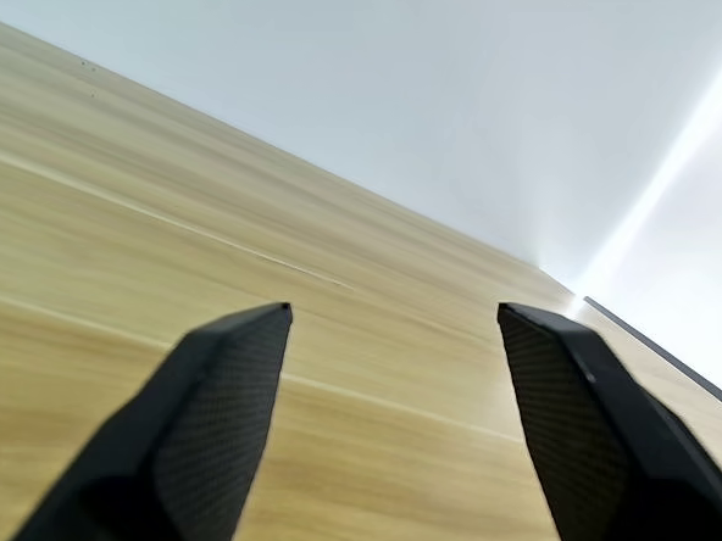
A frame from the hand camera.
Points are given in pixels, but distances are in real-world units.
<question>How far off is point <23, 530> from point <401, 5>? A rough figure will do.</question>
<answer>Roughly 64 cm</answer>
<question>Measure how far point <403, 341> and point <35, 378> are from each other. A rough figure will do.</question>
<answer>Roughly 20 cm</answer>
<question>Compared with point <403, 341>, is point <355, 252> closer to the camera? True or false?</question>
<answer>False</answer>
